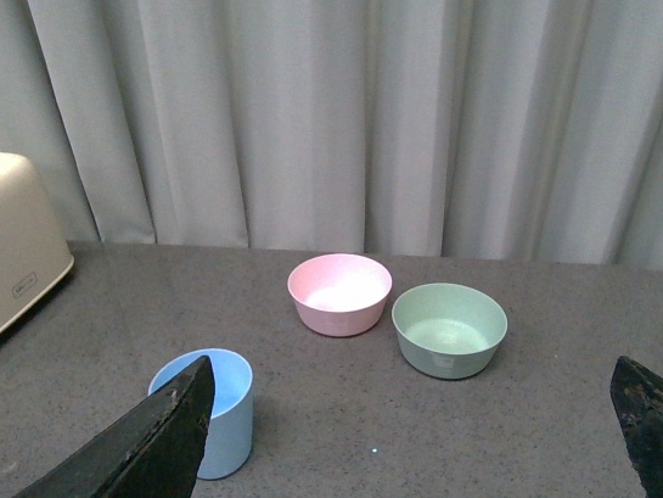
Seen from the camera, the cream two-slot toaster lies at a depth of 0.550m.
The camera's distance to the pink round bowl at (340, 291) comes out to 0.611m.
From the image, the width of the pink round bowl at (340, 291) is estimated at 0.112m.
